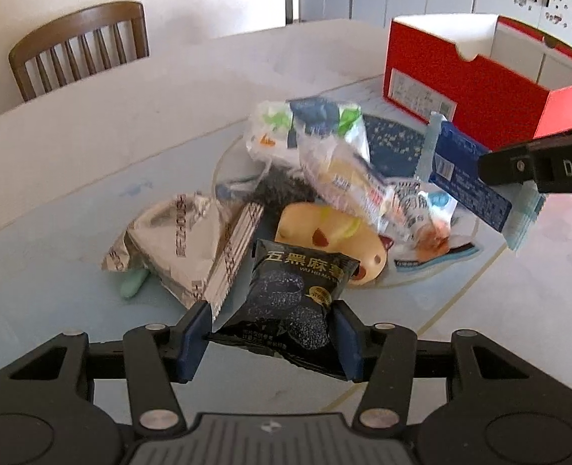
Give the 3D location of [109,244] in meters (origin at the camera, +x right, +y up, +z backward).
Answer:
(-0.141, -0.011, -0.278)

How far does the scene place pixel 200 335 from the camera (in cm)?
12.0

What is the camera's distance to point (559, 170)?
0.109 meters

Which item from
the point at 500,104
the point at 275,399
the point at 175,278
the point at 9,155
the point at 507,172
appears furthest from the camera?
the point at 9,155

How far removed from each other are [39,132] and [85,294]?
30.3 centimetres

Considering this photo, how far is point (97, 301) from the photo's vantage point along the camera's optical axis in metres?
0.240

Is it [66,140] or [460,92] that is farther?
[66,140]

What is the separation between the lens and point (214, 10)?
3.836 feet

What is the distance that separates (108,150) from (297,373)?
1.015 feet

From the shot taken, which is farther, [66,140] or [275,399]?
[66,140]

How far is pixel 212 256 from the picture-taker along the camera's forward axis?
0.237 metres

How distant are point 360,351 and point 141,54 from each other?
4.035 feet

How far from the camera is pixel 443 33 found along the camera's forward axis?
1.420ft

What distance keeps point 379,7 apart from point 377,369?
279.1cm

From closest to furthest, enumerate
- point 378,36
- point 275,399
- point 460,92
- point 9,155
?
point 275,399 → point 460,92 → point 9,155 → point 378,36

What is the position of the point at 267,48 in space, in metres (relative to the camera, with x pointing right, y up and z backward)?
(-0.029, 0.308, -0.573)

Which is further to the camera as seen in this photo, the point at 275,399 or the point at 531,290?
the point at 531,290

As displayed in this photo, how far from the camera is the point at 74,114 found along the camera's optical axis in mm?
433

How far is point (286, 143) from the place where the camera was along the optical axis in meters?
0.333

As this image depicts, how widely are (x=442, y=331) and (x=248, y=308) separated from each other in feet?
0.500

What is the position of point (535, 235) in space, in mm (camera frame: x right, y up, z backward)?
(228, -5, -286)

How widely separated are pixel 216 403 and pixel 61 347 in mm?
135

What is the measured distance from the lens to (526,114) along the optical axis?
28.5 centimetres
